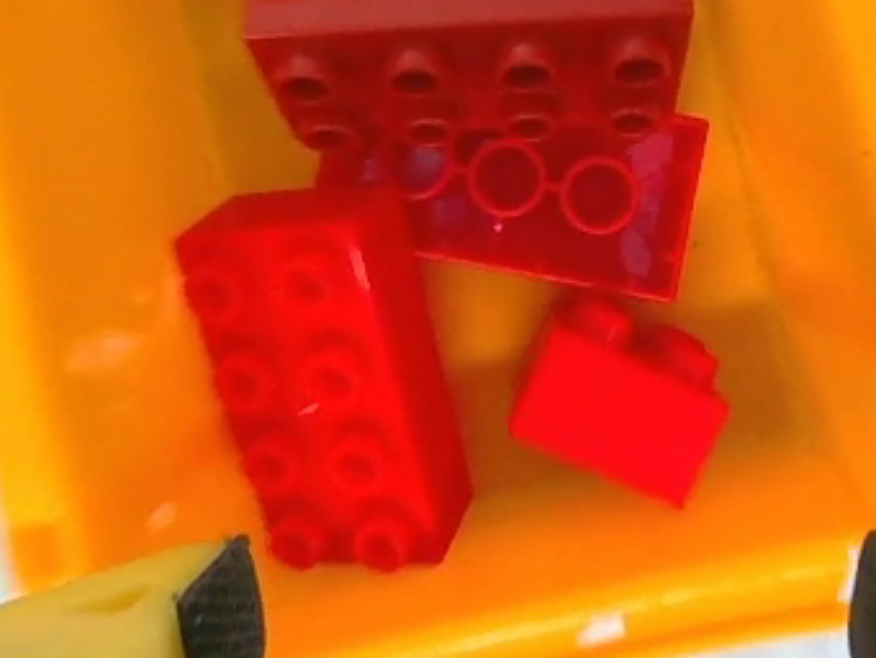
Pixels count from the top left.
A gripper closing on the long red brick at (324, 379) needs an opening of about 1.4 in.
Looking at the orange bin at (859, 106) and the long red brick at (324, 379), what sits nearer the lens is the orange bin.
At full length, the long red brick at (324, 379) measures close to 2.5 in.
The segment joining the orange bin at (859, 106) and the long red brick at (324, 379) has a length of 3.5 in.
